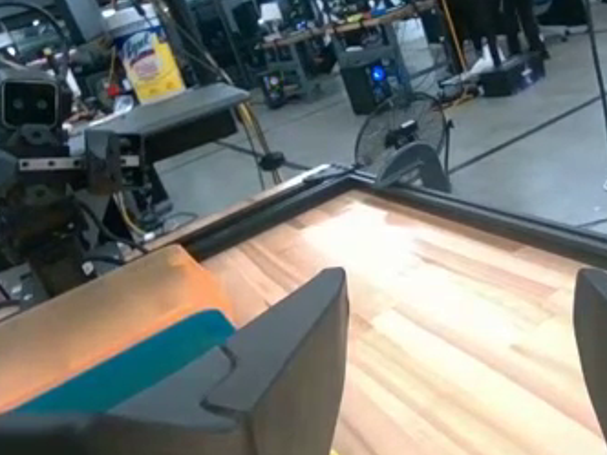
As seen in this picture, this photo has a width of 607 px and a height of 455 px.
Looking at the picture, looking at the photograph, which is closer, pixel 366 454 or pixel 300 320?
pixel 300 320

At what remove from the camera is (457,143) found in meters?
3.53

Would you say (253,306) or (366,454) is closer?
(366,454)

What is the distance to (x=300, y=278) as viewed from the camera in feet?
2.03

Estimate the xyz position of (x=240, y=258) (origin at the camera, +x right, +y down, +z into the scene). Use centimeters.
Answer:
(-7.2, 3.6, 73.9)

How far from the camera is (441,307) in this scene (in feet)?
1.54

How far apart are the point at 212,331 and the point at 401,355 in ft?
0.45

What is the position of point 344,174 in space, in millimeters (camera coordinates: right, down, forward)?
(62, -77, 855)

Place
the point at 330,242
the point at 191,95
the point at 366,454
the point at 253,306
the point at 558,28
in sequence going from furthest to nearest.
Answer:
the point at 558,28 → the point at 191,95 → the point at 330,242 → the point at 253,306 → the point at 366,454

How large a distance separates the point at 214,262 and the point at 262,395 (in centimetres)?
70.0

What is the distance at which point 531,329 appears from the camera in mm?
399

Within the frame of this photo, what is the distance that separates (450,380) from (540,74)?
450.4cm

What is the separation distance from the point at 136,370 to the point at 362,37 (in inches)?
194.12

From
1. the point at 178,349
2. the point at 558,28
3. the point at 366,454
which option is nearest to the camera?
the point at 366,454

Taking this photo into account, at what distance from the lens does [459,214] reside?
1.982ft

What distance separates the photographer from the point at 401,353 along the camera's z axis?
43.3cm

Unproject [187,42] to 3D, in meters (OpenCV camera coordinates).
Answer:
(-0.263, -0.429, 1.414)

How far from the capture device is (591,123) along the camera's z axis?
9.971ft

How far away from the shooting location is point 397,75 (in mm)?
4616

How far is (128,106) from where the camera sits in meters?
1.48

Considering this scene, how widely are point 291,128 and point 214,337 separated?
461.9cm

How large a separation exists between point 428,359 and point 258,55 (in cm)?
525.9

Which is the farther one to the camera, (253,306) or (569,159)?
(569,159)
